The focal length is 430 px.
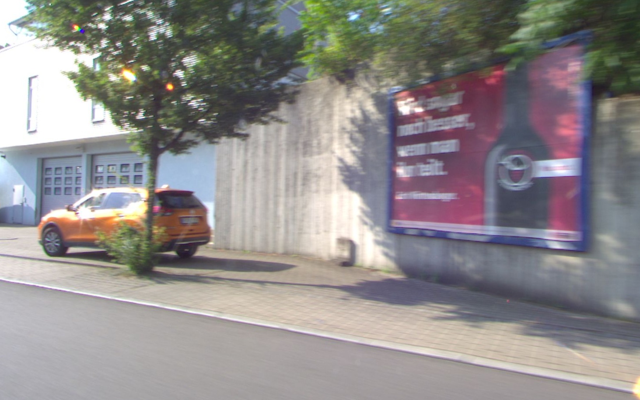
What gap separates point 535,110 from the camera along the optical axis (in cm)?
594

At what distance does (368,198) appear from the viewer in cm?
909

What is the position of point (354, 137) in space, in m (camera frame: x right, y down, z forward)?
(0.77, -1.35, 9.61)

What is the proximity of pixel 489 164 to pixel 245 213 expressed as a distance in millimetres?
7581

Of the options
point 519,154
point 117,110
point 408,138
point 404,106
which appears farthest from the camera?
point 117,110

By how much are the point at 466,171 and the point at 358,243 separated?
126 inches

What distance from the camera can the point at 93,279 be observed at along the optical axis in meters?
7.70

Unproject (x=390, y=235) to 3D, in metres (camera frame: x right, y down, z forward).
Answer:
(1.41, 0.68, 8.52)

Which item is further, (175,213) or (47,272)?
(175,213)

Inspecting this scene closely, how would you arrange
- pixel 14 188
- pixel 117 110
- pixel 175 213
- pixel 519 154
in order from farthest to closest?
pixel 14 188 > pixel 175 213 > pixel 117 110 > pixel 519 154

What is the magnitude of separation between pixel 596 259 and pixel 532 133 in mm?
1826

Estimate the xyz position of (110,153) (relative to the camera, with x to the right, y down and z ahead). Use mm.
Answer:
(-9778, -2096, 20469)

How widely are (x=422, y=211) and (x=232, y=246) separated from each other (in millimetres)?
6656

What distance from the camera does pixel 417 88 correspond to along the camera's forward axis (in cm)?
670

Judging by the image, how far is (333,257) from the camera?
10.2 meters

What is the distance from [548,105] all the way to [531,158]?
29.0 inches

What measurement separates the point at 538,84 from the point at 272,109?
14.6 feet

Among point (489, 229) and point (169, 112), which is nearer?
point (489, 229)

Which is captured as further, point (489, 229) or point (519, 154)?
point (489, 229)

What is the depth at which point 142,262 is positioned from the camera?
7.84m

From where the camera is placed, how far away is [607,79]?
5313 mm

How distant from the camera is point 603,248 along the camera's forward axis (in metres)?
5.23

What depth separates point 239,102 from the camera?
25.5 feet
